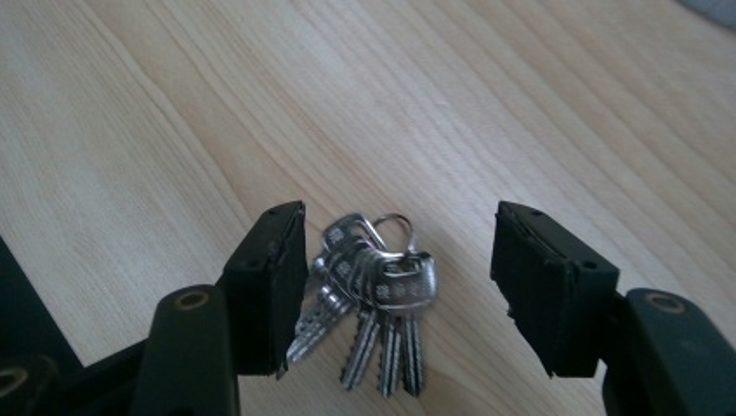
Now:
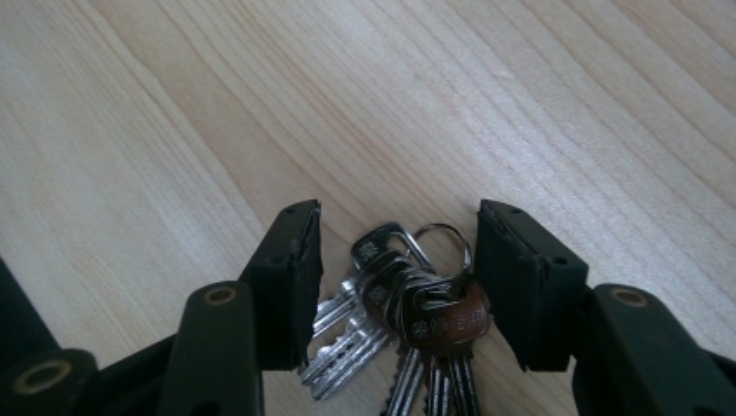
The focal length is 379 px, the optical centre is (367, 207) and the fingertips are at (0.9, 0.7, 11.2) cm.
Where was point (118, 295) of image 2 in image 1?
[116, 275]
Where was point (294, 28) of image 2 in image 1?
[282, 60]
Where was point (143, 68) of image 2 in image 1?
[153, 84]
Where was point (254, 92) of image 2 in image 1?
[247, 108]
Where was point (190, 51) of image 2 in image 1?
[195, 73]
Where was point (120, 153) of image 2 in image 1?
[127, 153]
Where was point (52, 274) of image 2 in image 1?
[53, 256]
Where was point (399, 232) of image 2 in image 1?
[360, 220]
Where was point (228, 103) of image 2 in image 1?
[224, 116]
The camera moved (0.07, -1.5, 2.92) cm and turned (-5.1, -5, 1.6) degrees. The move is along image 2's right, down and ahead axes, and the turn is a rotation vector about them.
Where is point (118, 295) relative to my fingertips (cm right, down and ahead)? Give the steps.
Match in image 1: (116, 275)
Lens distortion: small
With the camera's turn undone = (116, 275) rotated by (5.1, 5, -1.6) degrees = (165, 244)
Parallax in y = 244 - 295 = -51 px
Pixels from centre = 244 - 207 = 37 px
Depth = (focal length · move down - pixels from centre · move ahead) / parallax = (379 · (-1.5) - 37 · 2.92) / (-51) = (-568.5 - 108.04) / (-51) = -676.54 / (-51) = 13.3 cm
Right of the camera = (x - centre x) · depth / focal length = (118 - 367) · 13.3 / 379 = -8.7 cm
Down from the camera = (y - centre y) · depth / focal length = (295 - 207) · 13.3 / 379 = 3.1 cm
From the fingertips = (right, down, depth) - fingertips = (-8.7, 3.1, 13.3) - (0.9, 0.7, 11.2) = (-9.6, 2.4, 2.1) cm
Would the fingertips close on that exact spot? no
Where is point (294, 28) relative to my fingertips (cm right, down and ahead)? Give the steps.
Match in image 1: (282, 60)
Lens distortion: small
With the camera's turn undone = (282, 60) rotated by (5.1, 5, -1.6) degrees = (309, 25)
Parallax in x = 309 - 294 = 15 px
Pixels from centre = 309 - 367 = -58 px
Depth = (focal length · move right - pixels from centre · move ahead) / parallax = (379 · 0.07 - (-58) · 2.92) / 15 = (26.53 - (-169.36)) / 15 = 195.89 / 15 = 13.1 cm
Right of the camera = (x - centre x) · depth / focal length = (294 - 367) · 13.1 / 379 = -2.5 cm
Down from the camera = (y - centre y) · depth / focal length = (28 - 207) · 13.1 / 379 = -6.2 cm
From the fingertips = (right, down, depth) - fingertips = (-2.5, -6.2, 13.1) - (0.9, 0.7, 11.2) = (-3.4, -6.9, 1.9) cm
Would the fingertips close on that exact spot? no
